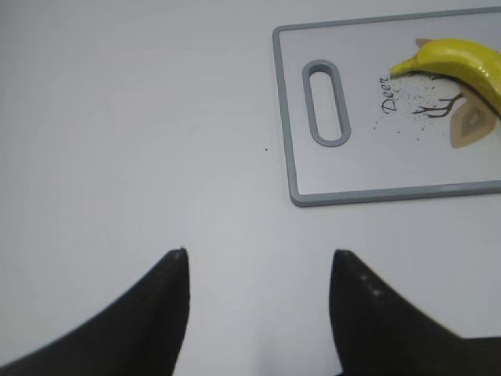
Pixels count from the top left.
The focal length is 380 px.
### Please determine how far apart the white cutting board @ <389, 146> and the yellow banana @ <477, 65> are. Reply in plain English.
Measured point to point, the white cutting board @ <389, 146> and the yellow banana @ <477, 65> are 4.6 inches apart.

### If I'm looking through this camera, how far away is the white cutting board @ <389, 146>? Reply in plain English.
The depth at the white cutting board @ <389, 146> is 15.1 inches.

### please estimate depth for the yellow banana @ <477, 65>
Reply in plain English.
Looking through the camera, the yellow banana @ <477, 65> is about 15.1 inches away.

